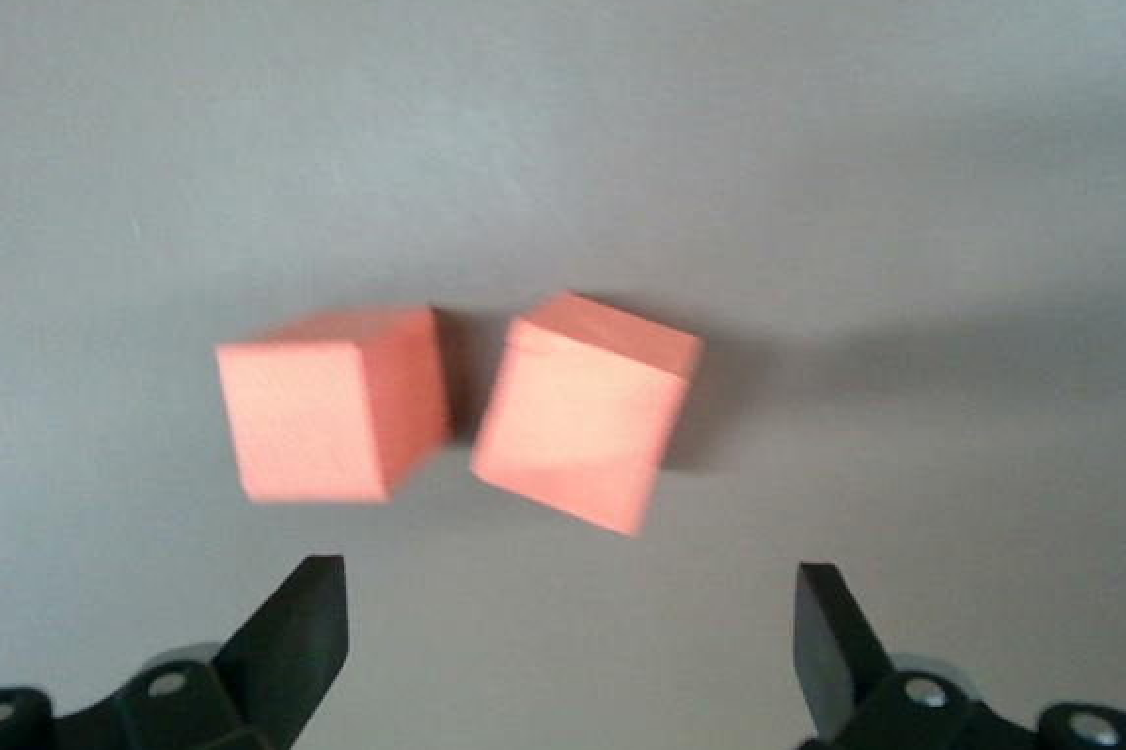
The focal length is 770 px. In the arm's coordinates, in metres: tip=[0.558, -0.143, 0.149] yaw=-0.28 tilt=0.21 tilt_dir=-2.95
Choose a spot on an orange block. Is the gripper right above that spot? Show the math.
Orange block: pixel (335, 402)
Going straight down, the gripper lands at: (645, 442)
Offset right in the picture ~ -0.112 m
Offset up in the picture ~ 0.010 m
Picture right, in the arm's axes = (cos(yaw), sin(yaw)) = (cos(-0.28), sin(-0.28)) = (0.961, -0.276)
Picture up, in the arm's axes = (-sin(yaw), cos(yaw)) = (0.276, 0.961)
Move = offset right * picture right + offset up * picture up = -0.112 * (0.961, -0.276) + 0.010 * (0.276, 0.961) = (-0.105, 0.041) m
New position = tip + move = (0.558, -0.143) + (-0.105, 0.041) = (0.453, -0.102) m
Distance to move = sqrt((-0.105)**2 + 0.041**2) = 0.113 m
Lined up (within 0.02 m)? 0.113 >= 0.02, so no
